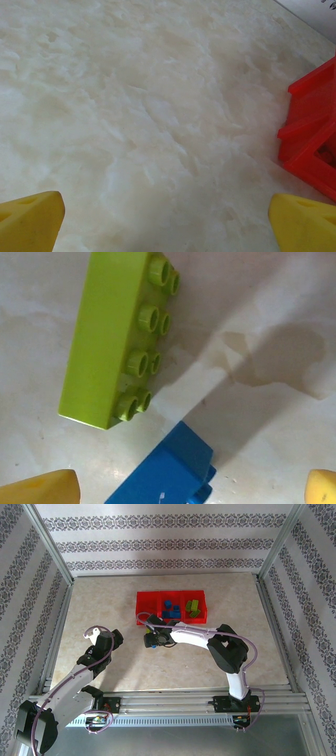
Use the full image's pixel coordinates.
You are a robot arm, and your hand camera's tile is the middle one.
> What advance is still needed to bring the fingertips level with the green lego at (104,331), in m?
0.021
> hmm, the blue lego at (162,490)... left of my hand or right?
left
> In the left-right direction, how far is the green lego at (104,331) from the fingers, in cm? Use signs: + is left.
2.8
